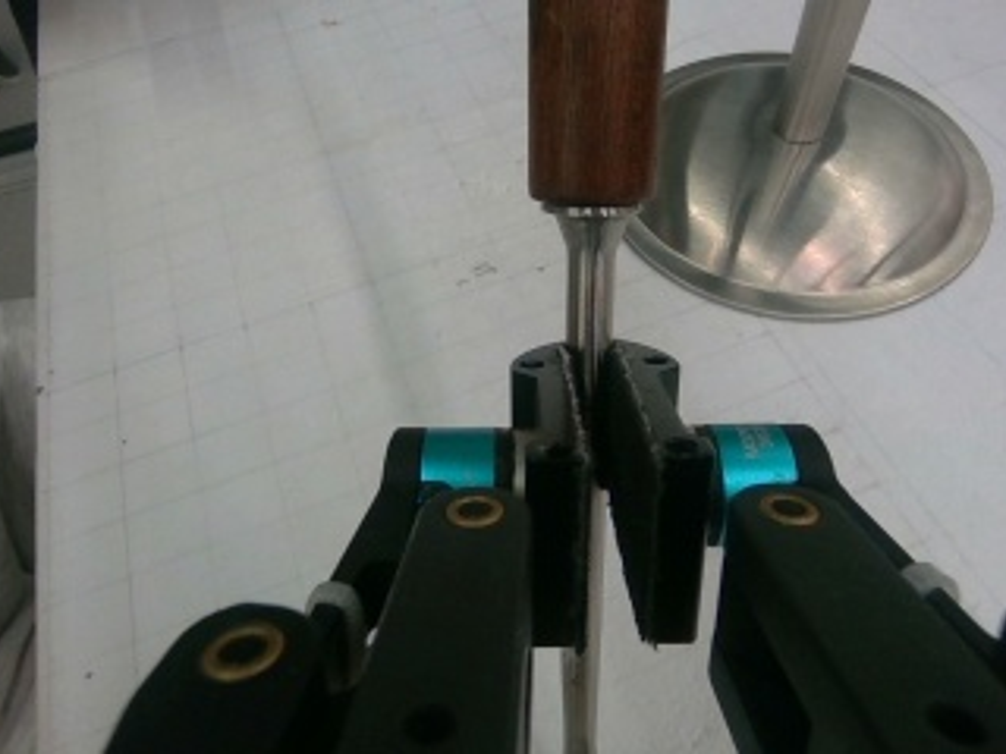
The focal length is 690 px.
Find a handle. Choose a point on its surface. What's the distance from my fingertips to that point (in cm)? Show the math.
Where the fingertips would meet: at (572, 415), depth ≈ 11.2 cm
Handle: at (598, 39), depth ≈ 8.4 cm
Forward = object depth - fingertip depth = 8.4 - 11.2 = -2.8 cm
Right of the fingertips ≈ 0.1 cm
Down from the fingertips ≈ -4.8 cm
Distance = √(forward² + right² + down²) = √((-2.8)² + 0.1² + (-4.8)²) = 5.6 cm
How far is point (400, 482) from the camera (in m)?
0.08
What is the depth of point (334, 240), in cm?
26.4
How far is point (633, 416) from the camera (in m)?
0.09
